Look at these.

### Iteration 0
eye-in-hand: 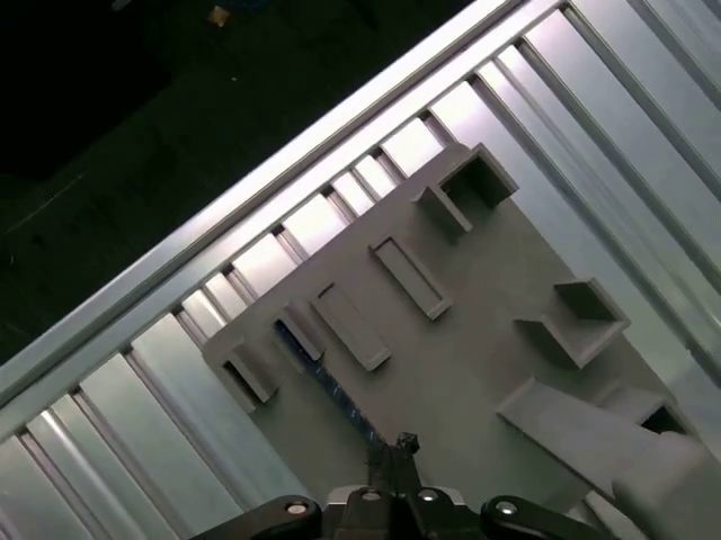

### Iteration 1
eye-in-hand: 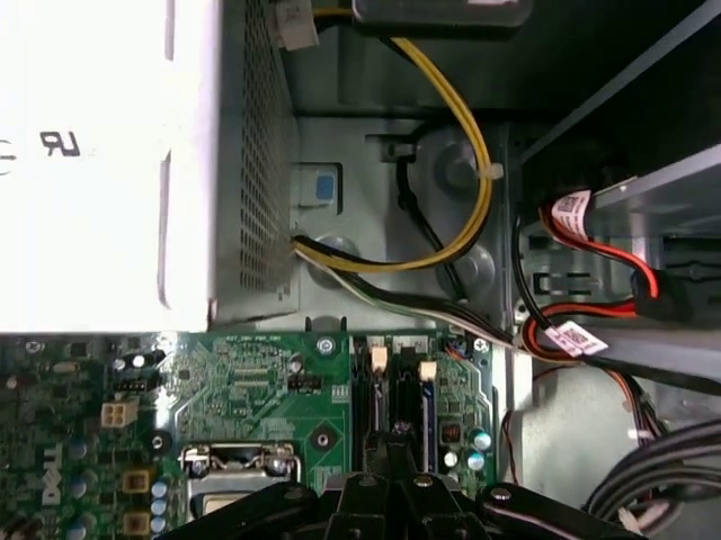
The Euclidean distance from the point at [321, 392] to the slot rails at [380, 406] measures 0.028 m.
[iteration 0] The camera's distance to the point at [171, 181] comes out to 1.048 m.
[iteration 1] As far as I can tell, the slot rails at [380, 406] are 0.203 m from the camera.
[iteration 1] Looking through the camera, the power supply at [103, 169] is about 0.068 m away.
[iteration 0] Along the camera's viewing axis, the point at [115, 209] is 1.044 m out.
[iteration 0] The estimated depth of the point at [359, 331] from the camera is 0.259 m.
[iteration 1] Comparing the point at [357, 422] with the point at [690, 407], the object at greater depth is the point at [357, 422].
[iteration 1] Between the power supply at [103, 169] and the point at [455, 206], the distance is 0.183 m.
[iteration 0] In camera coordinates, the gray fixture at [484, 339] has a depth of 0.269 m.
